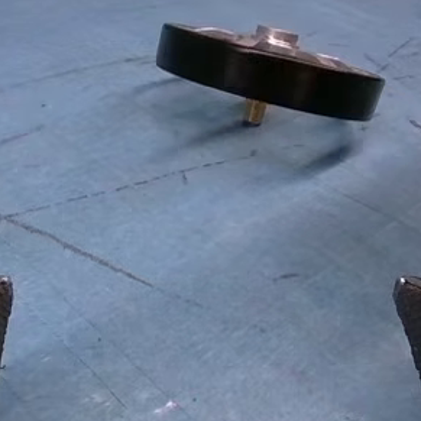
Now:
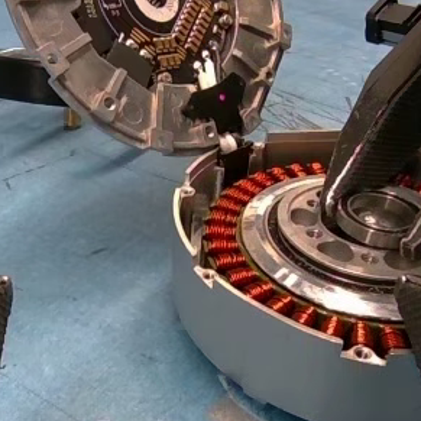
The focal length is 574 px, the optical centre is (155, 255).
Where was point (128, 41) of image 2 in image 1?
moved
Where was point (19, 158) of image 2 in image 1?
[196, 149]
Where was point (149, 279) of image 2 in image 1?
[348, 323]
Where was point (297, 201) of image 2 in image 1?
moved
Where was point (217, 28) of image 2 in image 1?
moved
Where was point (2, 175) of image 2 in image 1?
[178, 166]
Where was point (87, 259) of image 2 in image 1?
[275, 283]
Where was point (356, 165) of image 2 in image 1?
moved
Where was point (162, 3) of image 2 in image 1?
moved
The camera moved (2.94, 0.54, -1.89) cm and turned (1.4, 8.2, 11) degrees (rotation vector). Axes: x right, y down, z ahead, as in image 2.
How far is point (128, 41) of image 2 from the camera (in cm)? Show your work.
In image 1: it moved, so can't triangulate
Estimated depth ≈ 14.7 cm
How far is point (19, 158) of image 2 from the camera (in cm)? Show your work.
In image 1: (196, 149)
Lens distortion: small
Without the rotation = (196, 149) rotated by (-1.4, -8.2, -11) degrees = (95, 165)
Shift in x = 95 − 19 = 76 px
Pixels from centre = 95 − 155 = -60 px
Depth = (focal length × move right − pixels from centre × move ahead) / shift = (574 × 2.94 − (-60) × (-1.89)) / 76 = (1687.56 − 113.4) / 76 = 1574.16 / 76 = 20.7 cm
